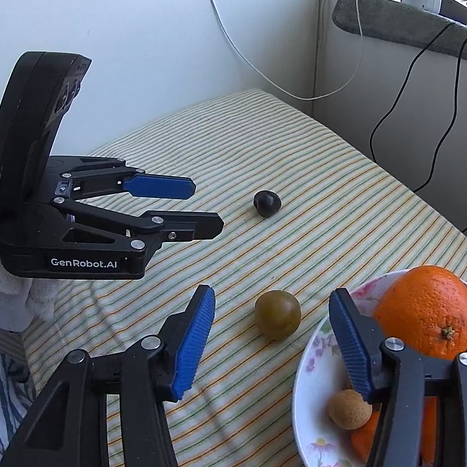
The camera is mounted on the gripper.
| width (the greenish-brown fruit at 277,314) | 0.031 m. |
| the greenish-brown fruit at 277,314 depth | 0.162 m. |
